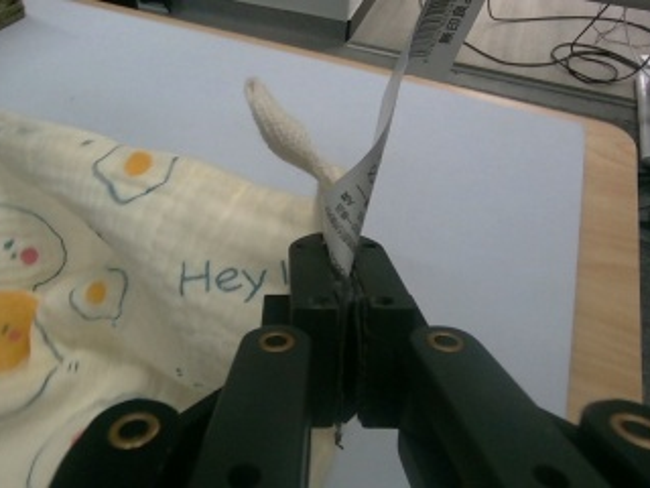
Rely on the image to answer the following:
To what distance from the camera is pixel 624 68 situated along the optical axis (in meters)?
1.605

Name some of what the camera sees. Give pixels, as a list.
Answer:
- white care label (360, 188)

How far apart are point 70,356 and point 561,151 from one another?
0.317 metres

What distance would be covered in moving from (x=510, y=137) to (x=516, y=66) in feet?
4.908

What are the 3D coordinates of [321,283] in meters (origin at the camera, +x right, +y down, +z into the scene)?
(-0.001, 0.008, 0.091)

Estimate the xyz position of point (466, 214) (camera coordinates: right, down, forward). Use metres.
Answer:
(0.083, -0.017, 0.268)

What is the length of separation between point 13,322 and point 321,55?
0.988 ft

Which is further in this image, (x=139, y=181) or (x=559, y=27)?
(x=559, y=27)

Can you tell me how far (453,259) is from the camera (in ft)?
0.809

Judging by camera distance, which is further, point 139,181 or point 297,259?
point 139,181

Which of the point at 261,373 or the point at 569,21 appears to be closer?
the point at 261,373

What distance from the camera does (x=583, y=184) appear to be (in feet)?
0.975

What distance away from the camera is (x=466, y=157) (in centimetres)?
29.9

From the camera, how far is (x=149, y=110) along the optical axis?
0.316 m

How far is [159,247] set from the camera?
17.3 centimetres

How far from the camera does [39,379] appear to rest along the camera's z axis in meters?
0.172

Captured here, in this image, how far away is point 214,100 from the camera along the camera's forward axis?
32.7 centimetres

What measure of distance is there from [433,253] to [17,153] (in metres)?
0.212
